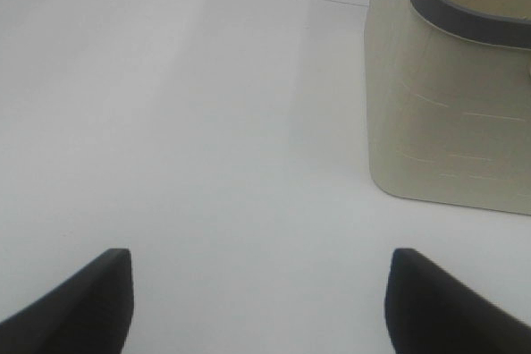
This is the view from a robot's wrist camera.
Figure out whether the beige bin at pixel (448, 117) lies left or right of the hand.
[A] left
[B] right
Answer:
B
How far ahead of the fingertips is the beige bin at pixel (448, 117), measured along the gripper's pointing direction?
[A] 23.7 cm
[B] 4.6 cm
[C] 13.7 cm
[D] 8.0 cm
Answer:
A
